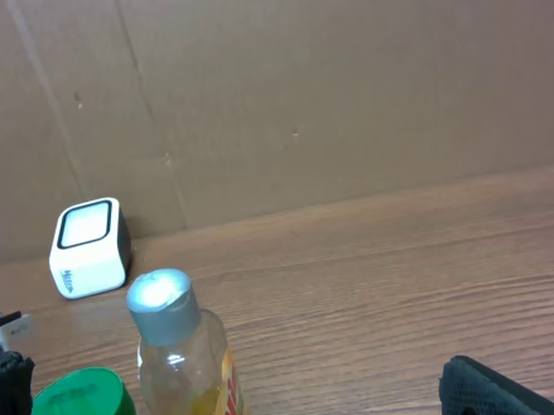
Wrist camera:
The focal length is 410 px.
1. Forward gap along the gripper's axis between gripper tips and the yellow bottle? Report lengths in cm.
7.5 cm
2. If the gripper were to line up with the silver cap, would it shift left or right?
Left
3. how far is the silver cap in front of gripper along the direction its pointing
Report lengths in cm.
8.0 cm
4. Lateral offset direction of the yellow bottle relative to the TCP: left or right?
Left
